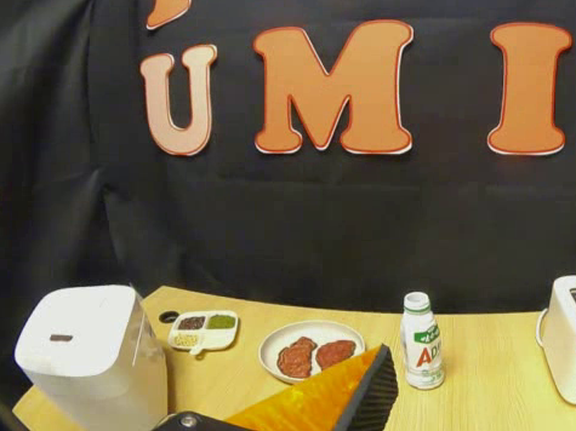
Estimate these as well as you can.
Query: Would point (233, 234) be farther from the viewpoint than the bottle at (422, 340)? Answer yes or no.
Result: yes
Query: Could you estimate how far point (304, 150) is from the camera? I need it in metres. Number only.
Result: 0.825
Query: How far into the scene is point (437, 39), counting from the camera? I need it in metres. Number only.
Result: 0.627
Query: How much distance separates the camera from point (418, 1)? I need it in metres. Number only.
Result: 0.622
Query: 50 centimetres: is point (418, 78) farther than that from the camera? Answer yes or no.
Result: yes
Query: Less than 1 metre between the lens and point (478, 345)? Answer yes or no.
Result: yes
